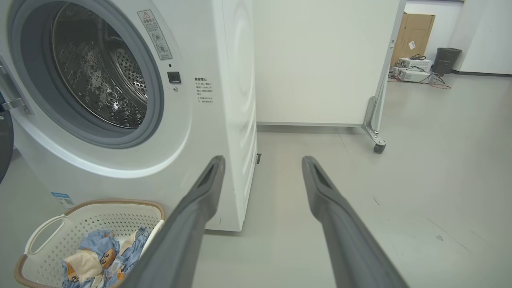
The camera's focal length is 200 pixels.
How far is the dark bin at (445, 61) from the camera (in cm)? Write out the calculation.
True size ≈ 21.8 cm
Opposite edges: (435, 58), (454, 64)
Size in pixels = √((454 - 435)² + (64 - 58)²) = 20 px
Depth = focal length · true size / size in pixels = 200 · 21.8 / 20 = 218.0 cm
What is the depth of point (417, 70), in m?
2.204
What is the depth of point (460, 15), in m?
2.191
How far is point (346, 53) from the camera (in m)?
0.871
